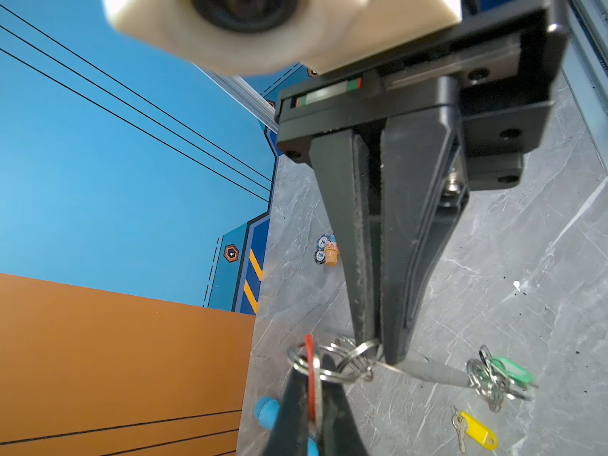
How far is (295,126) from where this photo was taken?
105 millimetres

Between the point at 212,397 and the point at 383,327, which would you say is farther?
the point at 212,397

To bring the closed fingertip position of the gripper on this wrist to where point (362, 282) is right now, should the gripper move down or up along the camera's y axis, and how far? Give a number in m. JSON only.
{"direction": "up", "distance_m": 0.031}

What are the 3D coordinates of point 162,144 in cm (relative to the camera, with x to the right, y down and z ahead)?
(-33.1, -18.4, 61.1)

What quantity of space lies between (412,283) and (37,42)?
0.728 metres

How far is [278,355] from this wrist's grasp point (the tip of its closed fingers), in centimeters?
56.3

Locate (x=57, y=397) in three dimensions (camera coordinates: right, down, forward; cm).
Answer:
(-38.1, 24.5, 41.6)

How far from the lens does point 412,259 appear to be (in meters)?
0.082

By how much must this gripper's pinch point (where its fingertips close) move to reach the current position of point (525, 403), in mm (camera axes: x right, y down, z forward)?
(273, 154, 215)

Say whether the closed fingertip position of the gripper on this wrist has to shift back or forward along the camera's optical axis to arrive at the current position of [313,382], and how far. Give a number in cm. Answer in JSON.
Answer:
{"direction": "back", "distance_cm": 1.8}

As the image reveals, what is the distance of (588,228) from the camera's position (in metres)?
0.319

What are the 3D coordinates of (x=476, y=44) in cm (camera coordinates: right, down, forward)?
(5.1, -5.1, 7.2)

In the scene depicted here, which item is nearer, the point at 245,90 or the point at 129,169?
the point at 129,169

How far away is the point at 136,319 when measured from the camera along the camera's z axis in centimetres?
51.1

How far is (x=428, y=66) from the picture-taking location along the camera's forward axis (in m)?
0.080

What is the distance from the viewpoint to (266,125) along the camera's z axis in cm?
88.9

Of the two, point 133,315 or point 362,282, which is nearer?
point 362,282

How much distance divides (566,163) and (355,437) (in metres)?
0.492

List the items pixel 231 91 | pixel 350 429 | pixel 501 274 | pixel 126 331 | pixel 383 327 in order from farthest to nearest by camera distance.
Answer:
pixel 231 91
pixel 126 331
pixel 501 274
pixel 383 327
pixel 350 429

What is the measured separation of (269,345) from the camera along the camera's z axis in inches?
25.03

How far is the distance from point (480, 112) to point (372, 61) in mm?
40

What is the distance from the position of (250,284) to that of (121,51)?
59.1 centimetres

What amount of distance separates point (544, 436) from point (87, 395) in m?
0.656

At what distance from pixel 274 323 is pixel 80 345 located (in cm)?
36.3

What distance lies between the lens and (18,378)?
392 millimetres

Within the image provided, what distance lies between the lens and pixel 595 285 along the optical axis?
0.300 m

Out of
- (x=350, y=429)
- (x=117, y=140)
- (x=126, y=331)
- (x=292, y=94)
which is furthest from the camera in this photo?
(x=117, y=140)
